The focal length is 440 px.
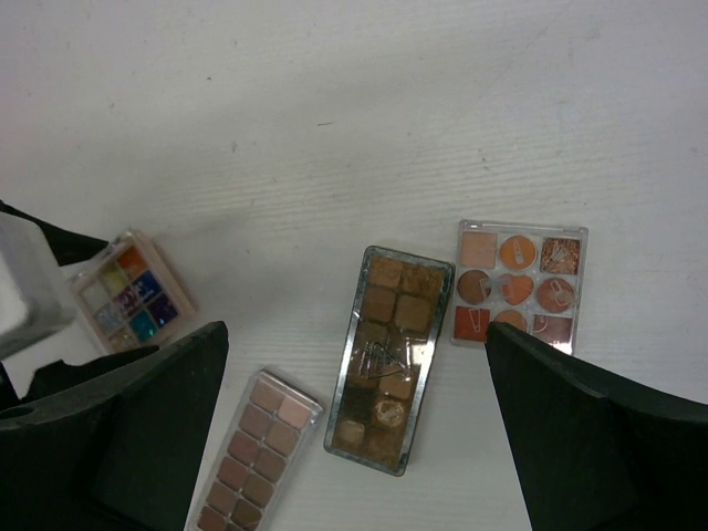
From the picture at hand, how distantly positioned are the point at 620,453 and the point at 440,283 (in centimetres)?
17.1

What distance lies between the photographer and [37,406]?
3.17 inches

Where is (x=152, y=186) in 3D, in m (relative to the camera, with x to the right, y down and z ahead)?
(-0.142, -0.056, 0.296)

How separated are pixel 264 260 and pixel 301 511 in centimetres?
16.5

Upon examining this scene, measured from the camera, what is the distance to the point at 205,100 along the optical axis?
0.924 feet

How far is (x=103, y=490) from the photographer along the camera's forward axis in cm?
7.9

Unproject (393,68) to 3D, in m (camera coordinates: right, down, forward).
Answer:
(0.019, -0.115, 0.248)

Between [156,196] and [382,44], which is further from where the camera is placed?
[156,196]

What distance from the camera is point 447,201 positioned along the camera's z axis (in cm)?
24.4

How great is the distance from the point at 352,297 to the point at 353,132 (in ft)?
0.321

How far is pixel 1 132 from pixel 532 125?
38.1 cm

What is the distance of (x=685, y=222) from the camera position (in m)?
0.214

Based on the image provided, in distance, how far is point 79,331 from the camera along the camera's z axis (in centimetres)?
32.1

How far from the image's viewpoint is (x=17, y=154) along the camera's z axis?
327mm

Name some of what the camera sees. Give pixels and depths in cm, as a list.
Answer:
- square orange-toned palette (519, 285): 23.2 cm
- long dark-brown palette (387, 358): 25.4 cm
- long pinkish-brown palette (257, 448): 28.2 cm

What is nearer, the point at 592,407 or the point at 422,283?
the point at 592,407

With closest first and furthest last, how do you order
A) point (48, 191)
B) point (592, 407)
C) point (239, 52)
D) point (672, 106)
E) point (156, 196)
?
1. point (592, 407)
2. point (672, 106)
3. point (239, 52)
4. point (156, 196)
5. point (48, 191)

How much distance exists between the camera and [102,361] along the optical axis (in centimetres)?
22.7
